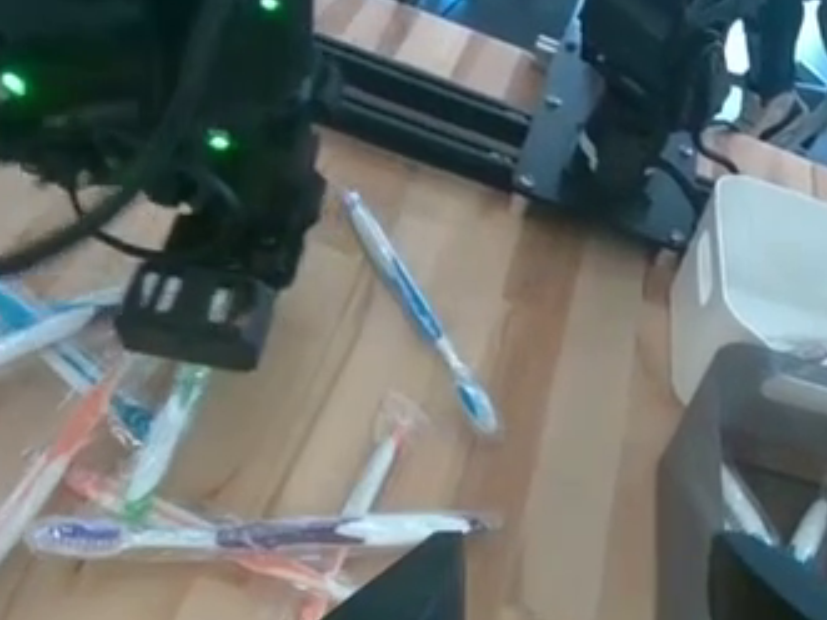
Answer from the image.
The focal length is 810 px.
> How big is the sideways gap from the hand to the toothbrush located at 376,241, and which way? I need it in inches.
4.0 left
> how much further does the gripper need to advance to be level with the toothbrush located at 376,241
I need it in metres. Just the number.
0.390
